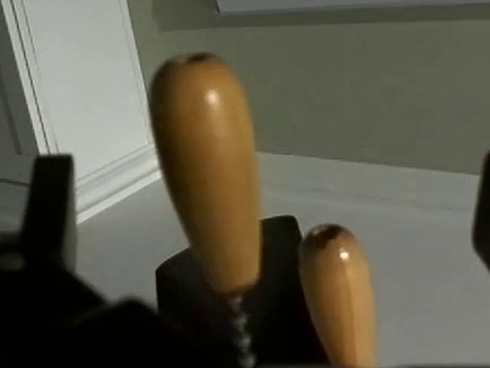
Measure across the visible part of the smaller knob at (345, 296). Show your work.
Physical size ≈ 1.5 cm
Opposite edges: (306, 302), (373, 293)
Size in pixels = sqrt((373 - 306)^2 + (302 - 293)^2) = 68 px
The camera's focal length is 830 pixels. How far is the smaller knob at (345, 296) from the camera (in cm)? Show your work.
Depth = focal length * physical size / size in pixels = 830 * 1.5 / 68 = 18.3 cm
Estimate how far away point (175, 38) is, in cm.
192.6
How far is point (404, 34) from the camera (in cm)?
151.0
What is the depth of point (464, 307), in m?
1.219
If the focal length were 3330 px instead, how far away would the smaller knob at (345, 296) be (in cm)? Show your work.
Depth = focal length * physical size / size in pixels = 3330 * 1.5 / 68 = 73.5 cm
